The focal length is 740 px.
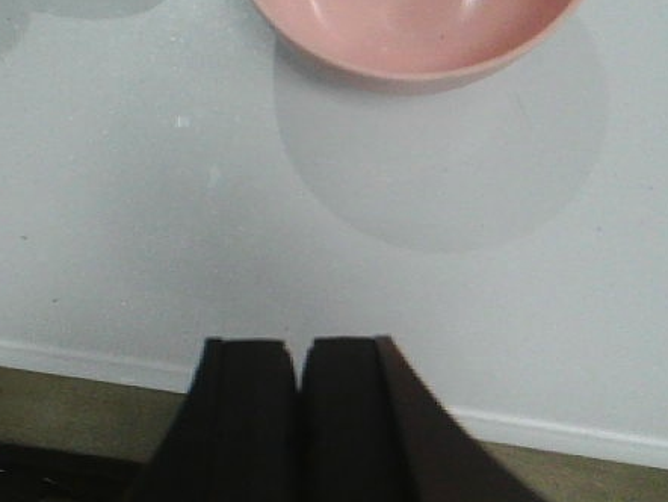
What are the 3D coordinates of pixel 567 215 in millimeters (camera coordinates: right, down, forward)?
(91, -14, 300)

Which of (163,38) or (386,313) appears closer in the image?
(386,313)

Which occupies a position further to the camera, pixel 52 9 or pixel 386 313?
pixel 52 9

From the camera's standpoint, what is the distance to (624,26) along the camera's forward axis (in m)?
0.317

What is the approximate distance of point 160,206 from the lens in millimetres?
297

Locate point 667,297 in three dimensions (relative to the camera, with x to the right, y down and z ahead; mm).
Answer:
(125, 17, 295)

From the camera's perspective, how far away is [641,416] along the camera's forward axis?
285 millimetres

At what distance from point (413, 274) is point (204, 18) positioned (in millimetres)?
141

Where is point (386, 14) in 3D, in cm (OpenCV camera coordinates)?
(2.1, -9.7, 30.0)

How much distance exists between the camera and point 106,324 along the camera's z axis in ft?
0.939

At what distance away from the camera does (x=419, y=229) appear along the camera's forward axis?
0.298 metres

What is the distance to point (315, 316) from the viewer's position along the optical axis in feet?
0.951

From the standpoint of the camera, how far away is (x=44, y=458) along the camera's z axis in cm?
102.0

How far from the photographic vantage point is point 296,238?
296 mm

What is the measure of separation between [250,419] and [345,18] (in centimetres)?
24.2

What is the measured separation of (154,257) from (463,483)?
231 mm

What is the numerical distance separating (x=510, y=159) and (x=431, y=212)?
39 mm

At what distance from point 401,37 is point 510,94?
0.052 metres

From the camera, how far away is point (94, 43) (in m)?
0.310

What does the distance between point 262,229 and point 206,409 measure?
0.207m
